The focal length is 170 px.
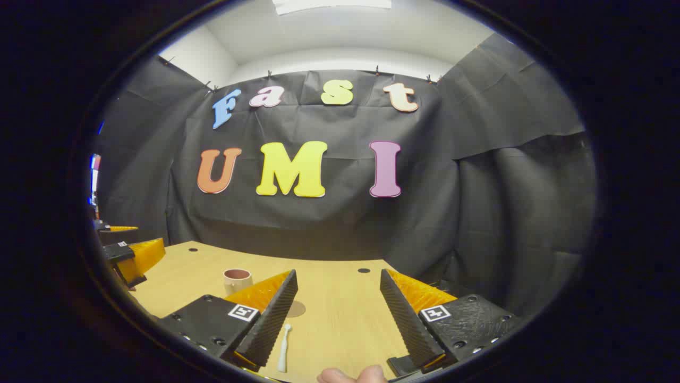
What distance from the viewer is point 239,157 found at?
0.815m

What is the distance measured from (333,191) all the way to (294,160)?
0.861 feet

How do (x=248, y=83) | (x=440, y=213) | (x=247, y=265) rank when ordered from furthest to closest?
(x=248, y=83) → (x=440, y=213) → (x=247, y=265)

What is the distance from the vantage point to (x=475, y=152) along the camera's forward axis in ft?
2.103

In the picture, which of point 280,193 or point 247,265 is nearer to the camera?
point 247,265

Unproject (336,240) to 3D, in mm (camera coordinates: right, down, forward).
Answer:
(-23, 233, 775)

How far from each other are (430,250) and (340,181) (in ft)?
1.985

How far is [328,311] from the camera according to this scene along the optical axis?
348 mm

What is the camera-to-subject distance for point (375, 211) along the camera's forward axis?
776 mm

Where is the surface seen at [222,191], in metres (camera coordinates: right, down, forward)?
(-0.658, -0.028, 0.787)

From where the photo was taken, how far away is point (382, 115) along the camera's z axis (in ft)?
2.751

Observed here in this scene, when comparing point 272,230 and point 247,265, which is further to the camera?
point 272,230

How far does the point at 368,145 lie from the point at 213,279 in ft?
3.078

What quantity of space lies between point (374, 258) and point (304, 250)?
348 mm

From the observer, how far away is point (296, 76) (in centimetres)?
87.7

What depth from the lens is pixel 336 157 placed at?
2.622 feet

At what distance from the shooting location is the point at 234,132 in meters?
0.836

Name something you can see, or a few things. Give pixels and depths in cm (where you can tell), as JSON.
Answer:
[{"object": "toothbrush", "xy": [284, 348]}, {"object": "cup", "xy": [237, 280]}, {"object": "coaster", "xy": [296, 309], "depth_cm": 34.6}]
